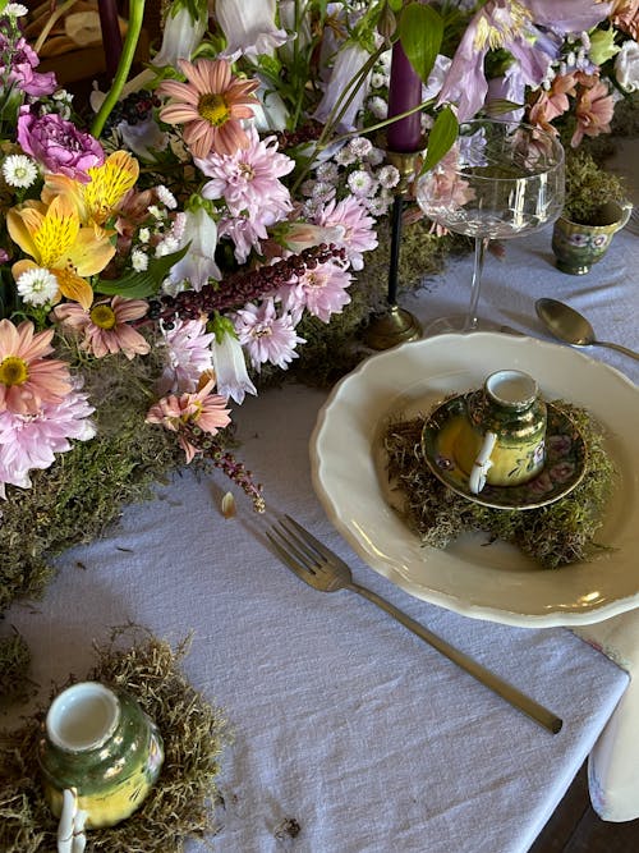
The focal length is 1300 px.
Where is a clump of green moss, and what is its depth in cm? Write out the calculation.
Position in the image: (505, 524)
Edge pixels: (390, 478), (602, 514)
Apparent size = √((602 - 390)² + (514 - 478)²) = 215 px
Actual size ≈ 11.9 cm
Distance from the camera = focal length × actual size / apparent size = 1300 × 11.9 / 215 = 72.0 cm
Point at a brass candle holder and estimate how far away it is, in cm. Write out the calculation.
Position in the image: (395, 315)
Edge pixels: (387, 348), (403, 154)
Apparent size = √((403 - 387)² + (348 - 154)²) = 195 px
Actual size ≈ 13.0 cm
Distance from the camera = focal length × actual size / apparent size = 1300 × 13.0 / 195 = 86.7 cm
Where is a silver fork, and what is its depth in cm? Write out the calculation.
Position in the image: (340, 577)
Edge pixels: (269, 531), (560, 728)
Apparent size = √((560 - 269)² + (728 - 531)²) = 351 px
Actual size ≈ 19.6 cm
Distance from the camera = focal length × actual size / apparent size = 1300 × 19.6 / 351 = 72.6 cm
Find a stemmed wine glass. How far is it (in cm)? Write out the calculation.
Position in the image: (493, 193)
Edge pixels: (430, 334), (522, 124)
Apparent size = √((522 - 430)² + (334 - 124)²) = 229 px
Actual size ≈ 14.7 cm
Distance from the camera = focal length × actual size / apparent size = 1300 × 14.7 / 229 = 83.4 cm
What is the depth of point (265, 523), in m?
0.757
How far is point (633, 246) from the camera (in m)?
0.981
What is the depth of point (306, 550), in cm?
73.5
